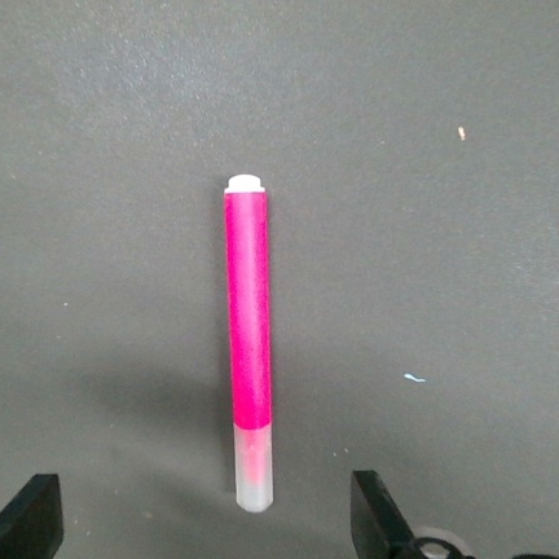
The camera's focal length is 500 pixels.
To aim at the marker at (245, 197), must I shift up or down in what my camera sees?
up
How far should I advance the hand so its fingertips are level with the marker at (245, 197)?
2.9 centimetres
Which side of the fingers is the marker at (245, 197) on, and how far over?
right 1.2 centimetres
